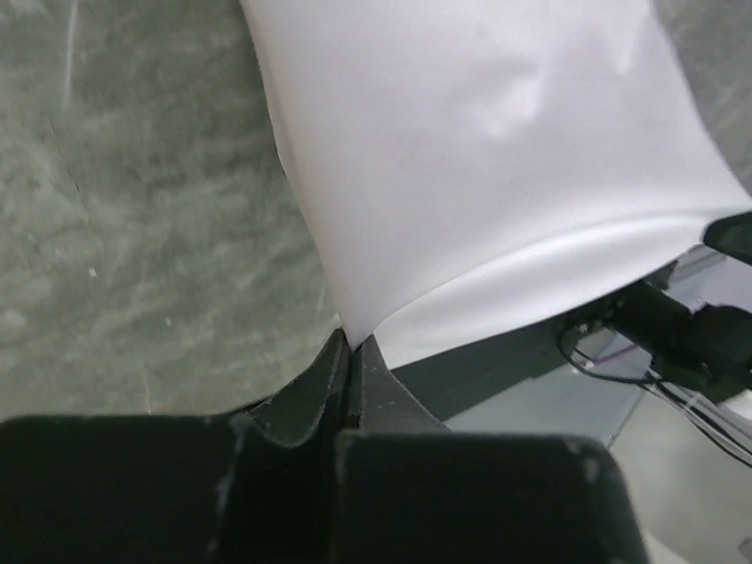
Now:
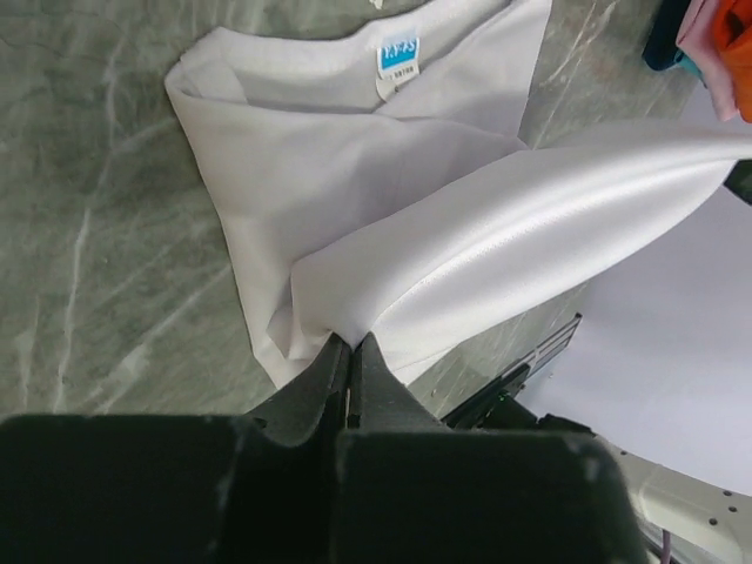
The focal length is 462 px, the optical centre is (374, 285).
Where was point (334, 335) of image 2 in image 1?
on the gripper
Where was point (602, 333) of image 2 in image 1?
out of view
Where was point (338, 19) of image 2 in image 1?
out of view
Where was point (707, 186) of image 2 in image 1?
out of view
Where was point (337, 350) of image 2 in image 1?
on the gripper
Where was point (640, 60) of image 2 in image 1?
out of view
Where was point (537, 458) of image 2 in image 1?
on the gripper
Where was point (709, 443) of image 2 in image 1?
out of view
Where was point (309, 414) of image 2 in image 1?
on the gripper
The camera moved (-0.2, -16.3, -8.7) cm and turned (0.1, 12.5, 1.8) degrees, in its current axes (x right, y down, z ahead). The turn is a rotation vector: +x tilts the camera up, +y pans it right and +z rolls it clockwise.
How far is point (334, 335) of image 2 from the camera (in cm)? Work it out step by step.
Same point in image 1: it moves with the camera, so can't triangulate
Estimated depth ~ 13.6 cm
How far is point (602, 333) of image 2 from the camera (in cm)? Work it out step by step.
Same point in image 1: out of view, so can't triangulate
Estimated depth ~ 80.9 cm
